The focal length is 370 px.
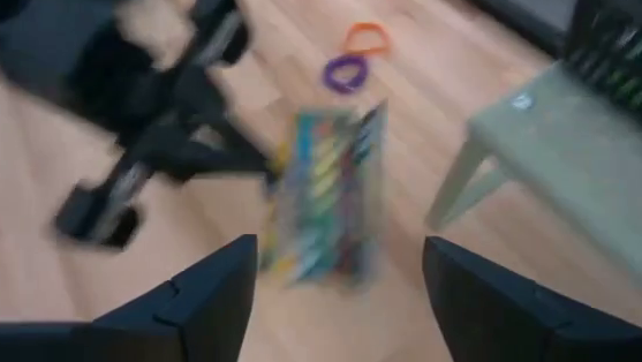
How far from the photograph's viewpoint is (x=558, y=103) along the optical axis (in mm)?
193

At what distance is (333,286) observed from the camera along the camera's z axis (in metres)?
0.31

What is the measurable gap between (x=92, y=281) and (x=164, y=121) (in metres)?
0.21

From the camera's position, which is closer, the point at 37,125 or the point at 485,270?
the point at 485,270

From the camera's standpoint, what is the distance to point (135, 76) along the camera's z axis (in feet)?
0.71

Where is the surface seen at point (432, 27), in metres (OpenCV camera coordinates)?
(0.131, -0.180, 0.439)

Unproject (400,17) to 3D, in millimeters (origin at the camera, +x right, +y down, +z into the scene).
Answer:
(96, -196, 451)

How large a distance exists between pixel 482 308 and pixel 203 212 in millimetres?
310

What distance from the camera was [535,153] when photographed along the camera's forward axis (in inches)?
7.12

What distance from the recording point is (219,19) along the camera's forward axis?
0.788 feet

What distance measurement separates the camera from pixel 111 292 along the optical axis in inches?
12.67

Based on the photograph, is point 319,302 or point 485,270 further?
point 319,302

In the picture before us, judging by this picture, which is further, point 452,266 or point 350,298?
point 350,298

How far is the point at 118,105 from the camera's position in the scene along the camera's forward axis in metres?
0.21

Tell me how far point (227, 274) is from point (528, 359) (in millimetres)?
58

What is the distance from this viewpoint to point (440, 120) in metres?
0.38

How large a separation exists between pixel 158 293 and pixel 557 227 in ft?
1.11
